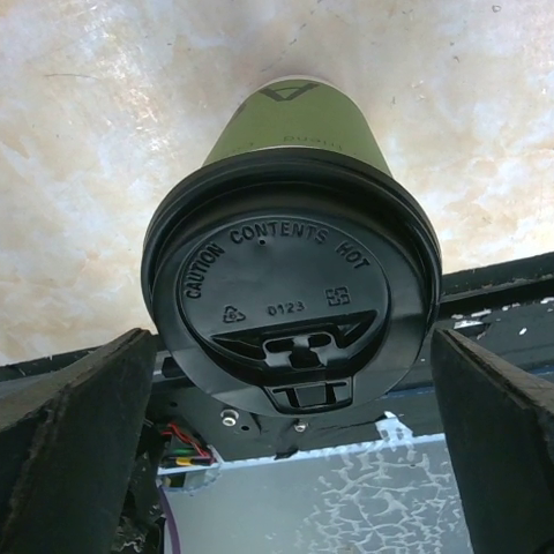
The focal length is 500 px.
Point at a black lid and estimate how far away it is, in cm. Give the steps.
Location: (291, 248)
Opposite edges: (143, 281), (439, 281)
Size in pixels = 439 − 143 = 296 px
Physical size ≈ 8.1 cm
Distance = focal length × physical size ÷ size in pixels = 500 × 8.1 ÷ 296 = 13.7 cm
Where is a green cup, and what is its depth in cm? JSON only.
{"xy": [298, 112], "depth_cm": 16.6}
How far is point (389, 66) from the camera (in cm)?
21.5
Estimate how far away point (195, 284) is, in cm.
13.5
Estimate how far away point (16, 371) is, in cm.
36.0
